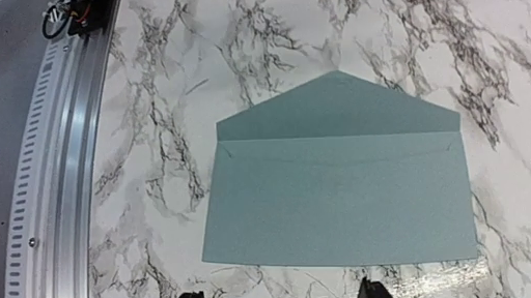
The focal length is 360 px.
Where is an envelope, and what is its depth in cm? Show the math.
Location: (342, 172)
Edges: (340, 72), (340, 265)
Apparent size = 265 - 72 = 193 px
Real size: about 15.2 cm
Distance = focal length * real size / apparent size = 360 * 15.2 / 193 = 28.4 cm
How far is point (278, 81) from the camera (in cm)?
34.7
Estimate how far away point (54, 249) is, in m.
0.305
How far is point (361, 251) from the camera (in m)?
0.256
